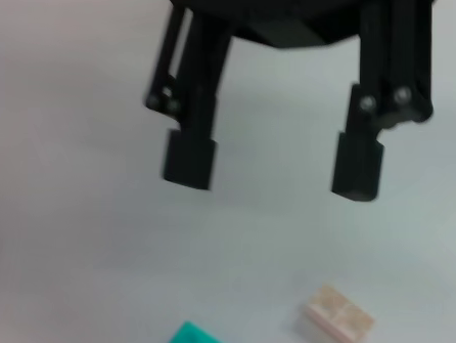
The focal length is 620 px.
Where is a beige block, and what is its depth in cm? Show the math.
Location: (337, 317)
Opposite edges: (312, 296), (364, 338)
Span in pixels = √((364 - 312)² + (338 - 296)²) = 67 px
Actual span ≈ 3.0 cm
Distance from the camera = focal length × actual span / span in pixels = 620 × 3.0 / 67 = 27.8 cm
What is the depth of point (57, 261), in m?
0.299
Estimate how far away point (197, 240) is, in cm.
31.1
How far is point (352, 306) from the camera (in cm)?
28.8
